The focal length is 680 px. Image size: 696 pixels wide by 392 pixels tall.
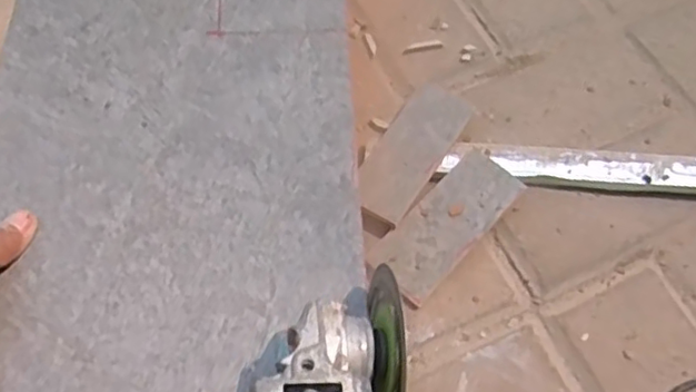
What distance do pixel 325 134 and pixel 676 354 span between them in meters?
0.306

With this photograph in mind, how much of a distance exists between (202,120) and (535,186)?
27.5cm

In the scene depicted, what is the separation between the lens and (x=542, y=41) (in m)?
0.656

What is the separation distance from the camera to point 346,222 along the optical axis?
0.466 metres

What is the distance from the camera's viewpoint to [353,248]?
456 millimetres

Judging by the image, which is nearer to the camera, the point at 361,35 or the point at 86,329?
the point at 86,329

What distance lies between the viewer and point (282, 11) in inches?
22.37

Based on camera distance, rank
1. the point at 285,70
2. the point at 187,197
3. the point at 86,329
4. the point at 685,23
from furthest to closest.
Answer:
1. the point at 685,23
2. the point at 285,70
3. the point at 187,197
4. the point at 86,329

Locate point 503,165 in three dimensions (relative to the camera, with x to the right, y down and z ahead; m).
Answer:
(0.130, -0.026, 0.565)

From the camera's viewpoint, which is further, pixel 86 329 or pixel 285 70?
pixel 285 70

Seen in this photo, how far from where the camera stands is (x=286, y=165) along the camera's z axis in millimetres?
490

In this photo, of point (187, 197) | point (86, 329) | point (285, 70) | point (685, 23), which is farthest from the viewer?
point (685, 23)

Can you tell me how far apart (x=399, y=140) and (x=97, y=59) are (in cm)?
25.6

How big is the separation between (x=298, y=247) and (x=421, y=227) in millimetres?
125

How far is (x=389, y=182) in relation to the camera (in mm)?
554

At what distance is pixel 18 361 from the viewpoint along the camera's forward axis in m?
0.425

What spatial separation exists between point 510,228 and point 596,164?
0.304 feet

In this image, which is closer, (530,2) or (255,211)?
(255,211)

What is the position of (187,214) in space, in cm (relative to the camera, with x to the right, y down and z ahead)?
(-11.2, 1.3, 47.2)

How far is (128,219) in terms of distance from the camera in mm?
471

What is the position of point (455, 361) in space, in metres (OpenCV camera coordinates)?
(0.080, 0.123, 0.503)

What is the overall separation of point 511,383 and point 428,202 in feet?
0.502

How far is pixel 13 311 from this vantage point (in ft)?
1.447
